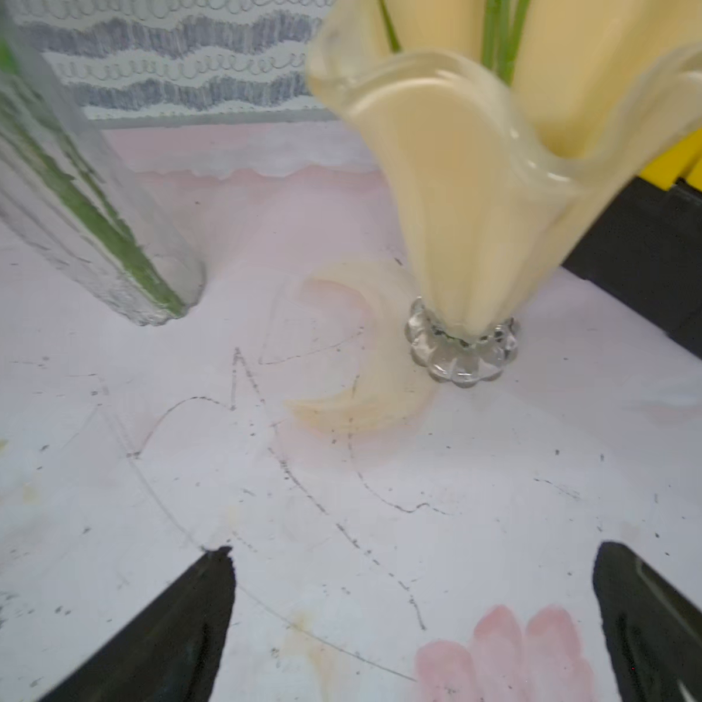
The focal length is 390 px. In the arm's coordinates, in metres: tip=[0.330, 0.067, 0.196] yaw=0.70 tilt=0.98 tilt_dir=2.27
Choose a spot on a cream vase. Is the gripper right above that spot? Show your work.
Cream vase: pixel (468, 200)
Where the gripper would land: (413, 576)
Offset right in the image ≈ 0.019 m
Offset up in the image ≈ 0.107 m
Image right, in the arm's axes = (cos(yaw), sin(yaw)) = (cos(0.70), sin(0.70)) = (0.765, 0.644)
Image up, in the arm's axes = (-sin(yaw), cos(yaw)) = (-0.644, 0.765)
Move = offset right · image right + offset up · image up = 0.019 · (0.765, 0.644) + 0.107 · (-0.644, 0.765) = (-0.054, 0.094) m
New position = tip + move = (0.330, 0.067) + (-0.054, 0.094) = (0.276, 0.161) m
Distance to move = √((-0.054)² + 0.094²) = 0.108 m
Lined up (within 0.02 m)? 0.108 ≥ 0.02, so no
